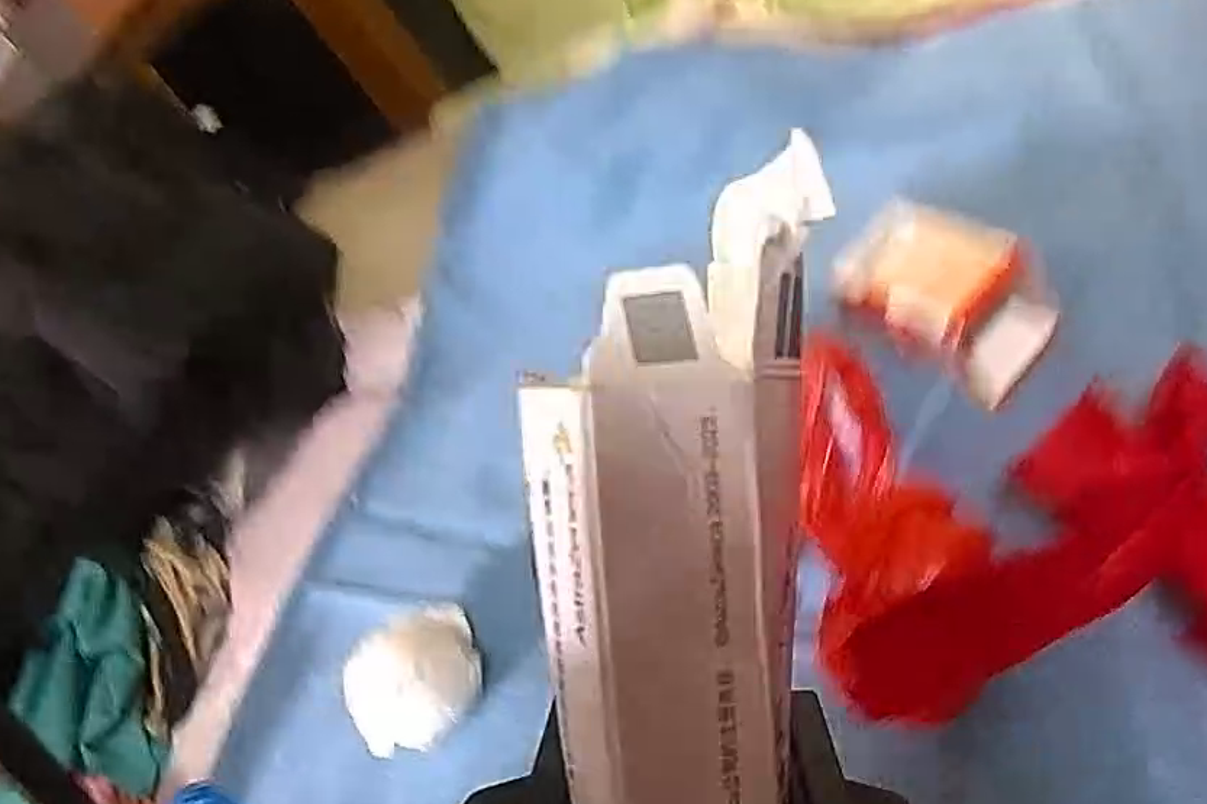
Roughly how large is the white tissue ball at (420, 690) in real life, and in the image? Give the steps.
Real size ≈ 5.2 cm
Endpoints: (387, 624), (442, 734)
Size in the image = √((442 − 387)² + (734 − 624)²) = 123 px
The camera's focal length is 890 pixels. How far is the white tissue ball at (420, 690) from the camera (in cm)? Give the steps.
Distance = focal length × real size / size in the image = 890 × 5.2 / 123 = 37.6 cm
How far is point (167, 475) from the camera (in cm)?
64.6
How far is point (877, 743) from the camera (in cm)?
27.3
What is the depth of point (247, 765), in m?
0.44
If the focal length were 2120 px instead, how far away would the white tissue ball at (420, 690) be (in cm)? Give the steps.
Distance = focal length × real size / size in the image = 2120 × 5.2 / 123 = 89.6 cm
